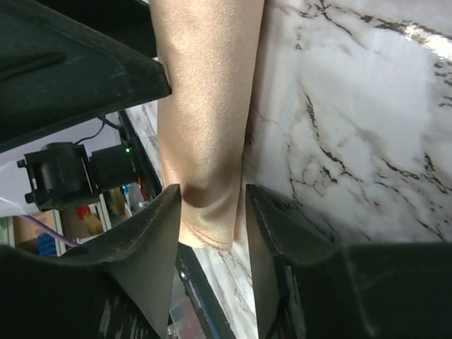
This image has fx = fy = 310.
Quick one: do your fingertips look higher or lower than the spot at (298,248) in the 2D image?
higher
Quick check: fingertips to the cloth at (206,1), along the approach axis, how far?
1.0 centimetres
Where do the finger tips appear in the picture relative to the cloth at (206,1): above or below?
below
